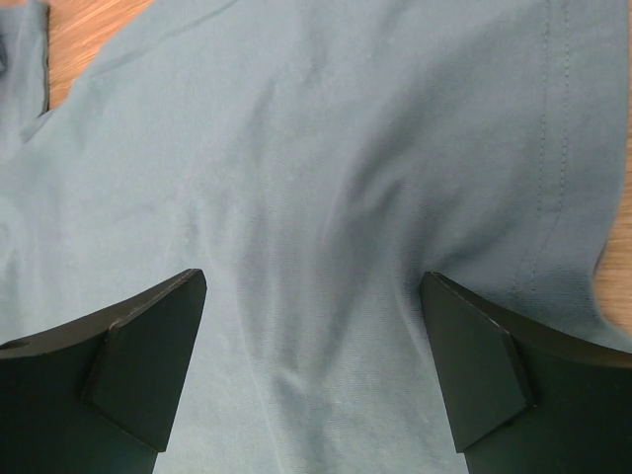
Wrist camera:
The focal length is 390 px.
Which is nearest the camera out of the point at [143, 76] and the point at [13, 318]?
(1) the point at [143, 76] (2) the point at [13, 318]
1
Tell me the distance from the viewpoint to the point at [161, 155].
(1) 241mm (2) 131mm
1
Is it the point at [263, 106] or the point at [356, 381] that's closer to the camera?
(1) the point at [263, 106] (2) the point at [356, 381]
2
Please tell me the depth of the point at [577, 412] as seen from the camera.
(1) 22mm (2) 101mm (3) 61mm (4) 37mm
3
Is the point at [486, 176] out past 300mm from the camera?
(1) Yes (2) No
2
